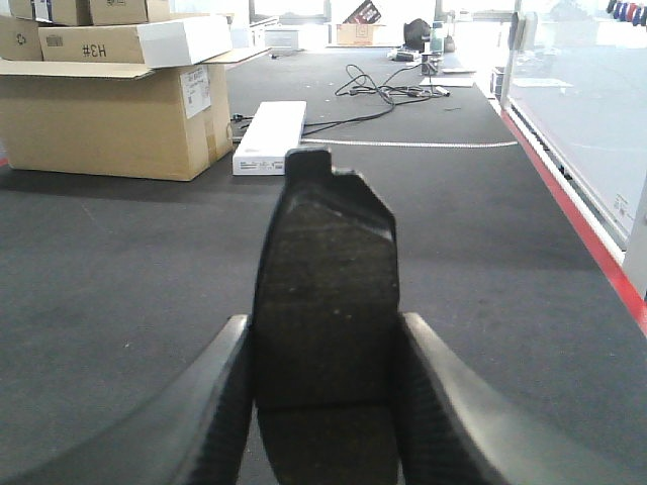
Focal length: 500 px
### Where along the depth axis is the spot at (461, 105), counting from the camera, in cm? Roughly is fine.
163 centimeters

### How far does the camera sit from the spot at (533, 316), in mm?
603 millimeters

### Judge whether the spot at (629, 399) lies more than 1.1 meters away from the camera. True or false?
False

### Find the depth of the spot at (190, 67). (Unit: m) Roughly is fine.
1.00 meters

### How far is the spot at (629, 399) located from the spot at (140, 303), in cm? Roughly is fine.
55 centimeters

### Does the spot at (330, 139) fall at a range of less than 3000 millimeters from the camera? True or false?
True

